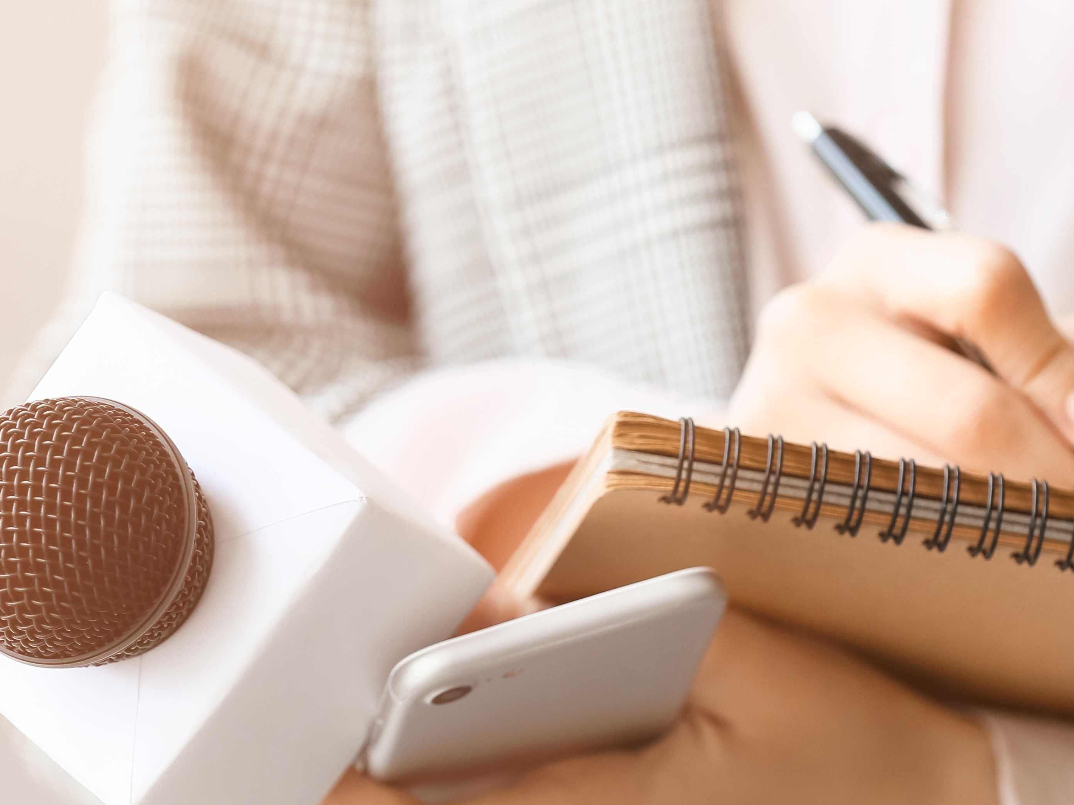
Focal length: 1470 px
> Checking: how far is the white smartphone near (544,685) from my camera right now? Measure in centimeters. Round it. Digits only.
26
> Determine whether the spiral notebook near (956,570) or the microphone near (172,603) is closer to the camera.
microphone
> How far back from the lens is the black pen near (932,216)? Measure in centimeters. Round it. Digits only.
36
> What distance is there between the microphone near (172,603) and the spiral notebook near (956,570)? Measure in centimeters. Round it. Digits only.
13
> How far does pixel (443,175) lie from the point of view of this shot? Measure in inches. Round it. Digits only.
20
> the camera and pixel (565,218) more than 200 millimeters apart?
Yes
